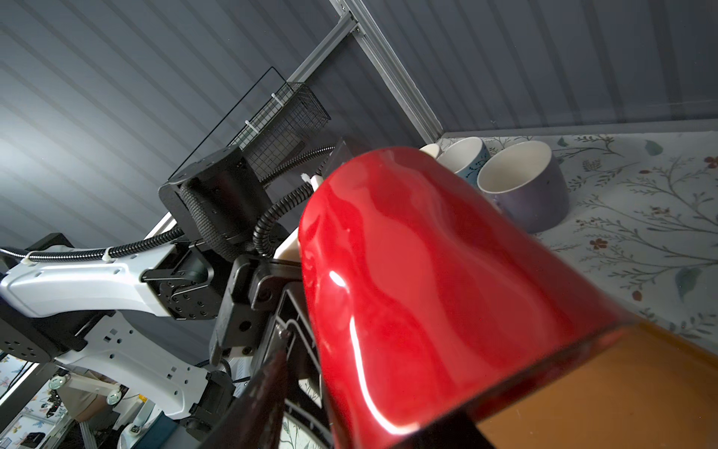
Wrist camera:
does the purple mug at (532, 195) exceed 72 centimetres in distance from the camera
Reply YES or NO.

NO.

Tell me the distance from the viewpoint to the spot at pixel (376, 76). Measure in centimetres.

It's about 69.8 centimetres away.

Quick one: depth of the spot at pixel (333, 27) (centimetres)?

63.3 centimetres from the camera.

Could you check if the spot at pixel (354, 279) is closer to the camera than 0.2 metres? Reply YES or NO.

YES.

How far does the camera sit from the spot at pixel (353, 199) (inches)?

Close to 3.5 inches.

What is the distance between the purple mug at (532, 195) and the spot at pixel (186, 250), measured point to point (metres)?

0.394 metres

